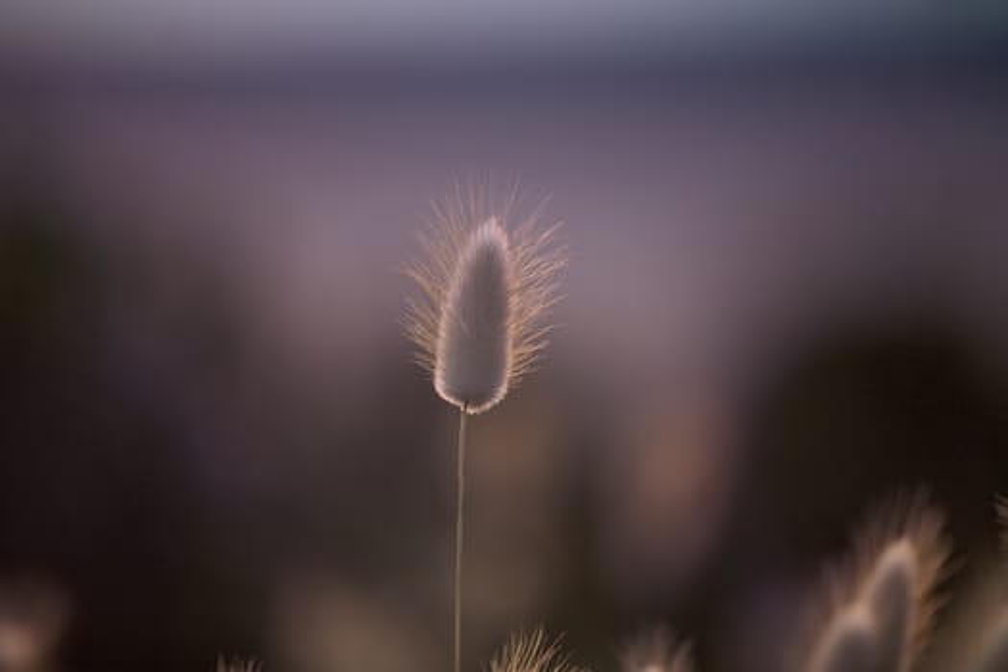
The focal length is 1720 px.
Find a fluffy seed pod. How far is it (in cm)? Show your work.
Pixel: (482, 302)
Edge pixels: (467, 411), (494, 216)
Size in pixels = √((494 − 467)² + (411 − 216)²) = 197 px
Actual size ≈ 3.0 cm
Distance from the camera = focal length × actual size ÷ size in pixels = 1720 × 3.0 ÷ 197 = 26.2 cm
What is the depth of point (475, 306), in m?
0.259
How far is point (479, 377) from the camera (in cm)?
25.6
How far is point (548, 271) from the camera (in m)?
0.281
